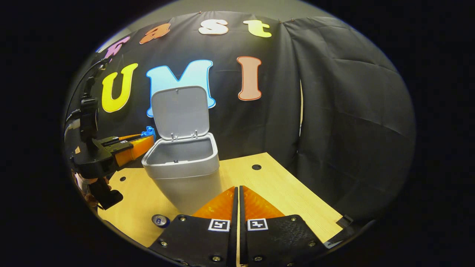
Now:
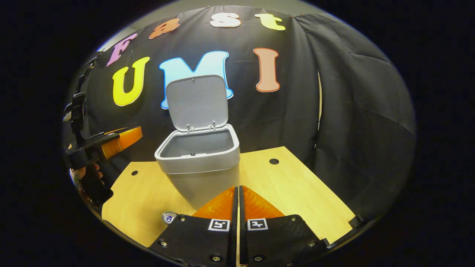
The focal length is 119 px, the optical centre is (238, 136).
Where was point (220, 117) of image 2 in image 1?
[202, 126]
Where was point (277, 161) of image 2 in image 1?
[260, 167]
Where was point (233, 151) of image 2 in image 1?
[213, 158]
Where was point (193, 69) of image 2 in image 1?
[178, 78]
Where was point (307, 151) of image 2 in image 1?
[289, 156]
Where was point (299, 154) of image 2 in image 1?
[281, 160]
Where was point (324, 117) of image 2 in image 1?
[305, 123]
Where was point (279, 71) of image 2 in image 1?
[262, 79]
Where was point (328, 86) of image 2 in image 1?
[309, 93]
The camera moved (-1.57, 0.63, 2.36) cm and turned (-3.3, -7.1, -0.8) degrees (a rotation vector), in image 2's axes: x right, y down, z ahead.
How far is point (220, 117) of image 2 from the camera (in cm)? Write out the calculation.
Same point in image 1: (202, 126)
Lens distortion: small
With the camera's turn undone = (202, 126) rotated by (3.3, 7.1, 0.8) degrees = (218, 119)
Parallax in x = 218 - 220 = -2 px, too small to triangulate
Depth by eye ~ 37.4 cm
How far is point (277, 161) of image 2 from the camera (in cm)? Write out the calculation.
Same point in image 1: (260, 167)
Lens distortion: too large to triangulate
Depth by eye ~ 59.7 cm
